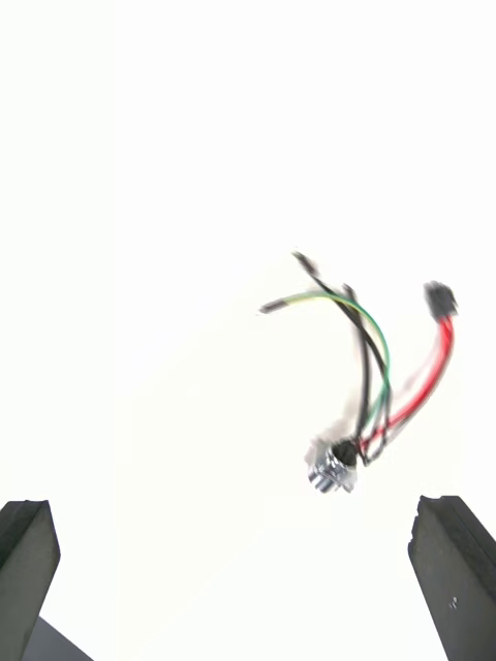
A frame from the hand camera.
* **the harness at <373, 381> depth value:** 30.5 cm.
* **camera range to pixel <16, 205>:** 37.3 cm.
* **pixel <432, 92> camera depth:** 30.2 cm.
